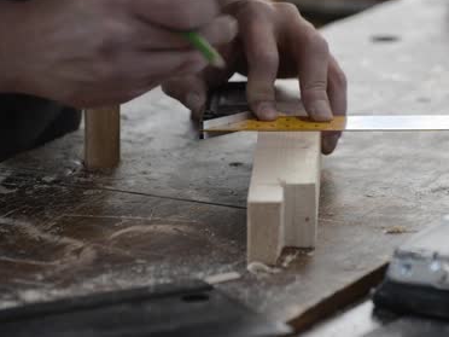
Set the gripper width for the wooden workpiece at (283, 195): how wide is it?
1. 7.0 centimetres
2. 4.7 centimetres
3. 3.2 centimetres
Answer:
2.
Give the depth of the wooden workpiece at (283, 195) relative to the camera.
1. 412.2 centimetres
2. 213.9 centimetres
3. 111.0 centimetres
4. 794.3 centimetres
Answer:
3.
